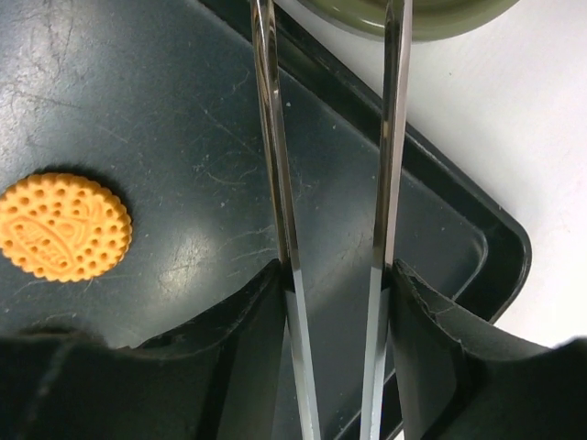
### Starting at the middle of the photo, does the path to the orange swirl cookie at column 60, row 219 head away from or towards the right border?
away from

### To hide the orange swirl cookie at column 60, row 219, which half of the photo should you cover, the right or left?
left

